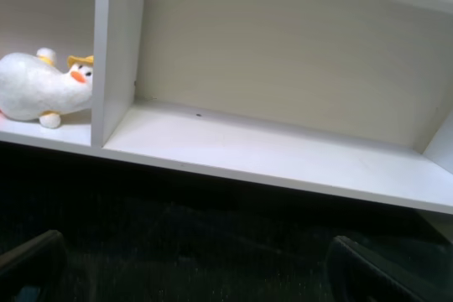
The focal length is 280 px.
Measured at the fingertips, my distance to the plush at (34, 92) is 11.1 inches.
